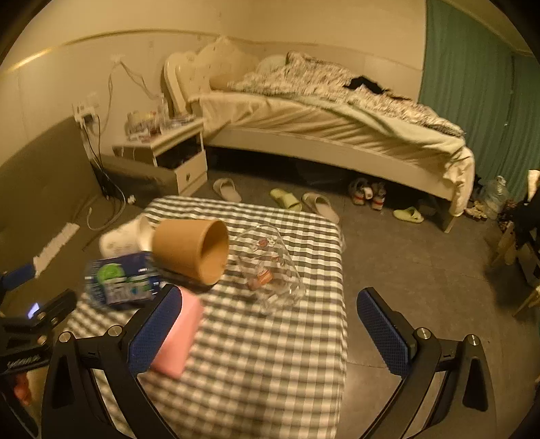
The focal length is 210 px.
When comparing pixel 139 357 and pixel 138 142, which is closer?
pixel 139 357

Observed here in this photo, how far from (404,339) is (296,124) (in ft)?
4.004

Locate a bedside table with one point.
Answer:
(168, 151)

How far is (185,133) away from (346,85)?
1.173 metres

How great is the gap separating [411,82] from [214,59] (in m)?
2.172

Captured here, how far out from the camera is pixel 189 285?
0.271 m

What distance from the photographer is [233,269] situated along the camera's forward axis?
0.296 metres

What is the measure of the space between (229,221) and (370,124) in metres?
0.991

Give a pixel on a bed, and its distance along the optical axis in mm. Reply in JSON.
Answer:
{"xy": [321, 127], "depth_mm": 1080}

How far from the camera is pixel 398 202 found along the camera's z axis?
51.50 inches

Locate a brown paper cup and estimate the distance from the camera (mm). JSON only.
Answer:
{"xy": [191, 250], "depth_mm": 229}

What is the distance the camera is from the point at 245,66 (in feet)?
5.955

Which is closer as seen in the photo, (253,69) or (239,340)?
(239,340)

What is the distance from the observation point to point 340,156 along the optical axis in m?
1.128

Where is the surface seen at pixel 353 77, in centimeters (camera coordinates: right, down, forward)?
(66.5, -114.1, 130.0)

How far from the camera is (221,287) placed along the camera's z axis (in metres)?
0.274

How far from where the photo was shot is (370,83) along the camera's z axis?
135.5 centimetres

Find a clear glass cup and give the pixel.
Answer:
[270, 267]

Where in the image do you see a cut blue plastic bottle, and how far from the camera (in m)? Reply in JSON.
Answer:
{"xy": [120, 280], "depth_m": 0.201}

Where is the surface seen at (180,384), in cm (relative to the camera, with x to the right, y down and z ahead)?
(-10.1, 18.4, 16.6)

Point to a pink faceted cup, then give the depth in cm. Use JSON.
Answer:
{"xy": [178, 338], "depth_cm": 17.2}

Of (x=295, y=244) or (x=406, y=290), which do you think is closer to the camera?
(x=295, y=244)

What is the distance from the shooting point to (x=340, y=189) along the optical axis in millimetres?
1434
